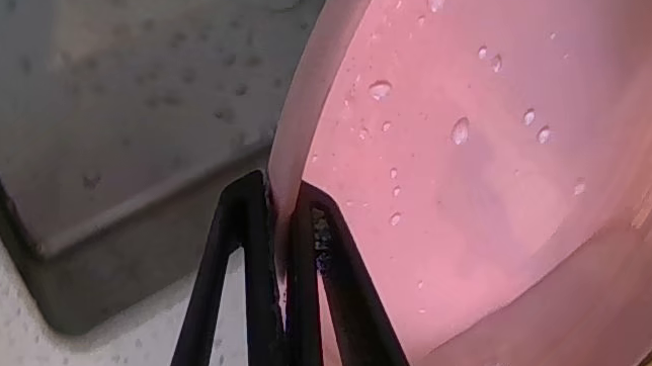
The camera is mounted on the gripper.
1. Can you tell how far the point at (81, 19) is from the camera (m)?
0.461 m
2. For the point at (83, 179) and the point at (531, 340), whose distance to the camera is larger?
the point at (83, 179)
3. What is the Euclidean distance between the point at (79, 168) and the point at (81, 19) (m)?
0.108 m
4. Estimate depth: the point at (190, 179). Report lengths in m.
0.497 m
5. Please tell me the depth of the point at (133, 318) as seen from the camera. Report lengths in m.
0.265 m
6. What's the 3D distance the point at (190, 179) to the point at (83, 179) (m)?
0.082 m
